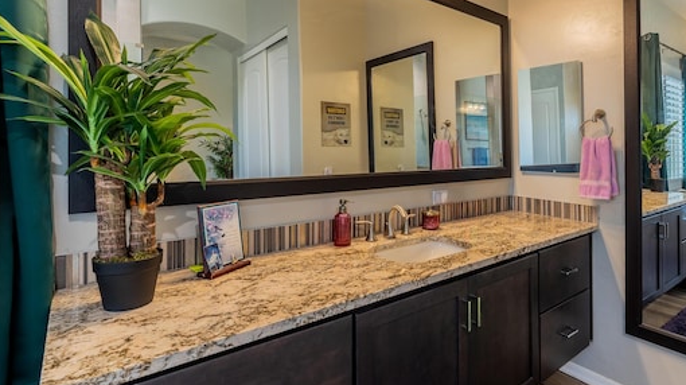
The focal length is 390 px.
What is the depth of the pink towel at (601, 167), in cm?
205.9
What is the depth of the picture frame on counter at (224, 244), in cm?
130.1
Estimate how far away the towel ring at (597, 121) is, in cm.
210.2
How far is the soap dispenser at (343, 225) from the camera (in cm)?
167.8
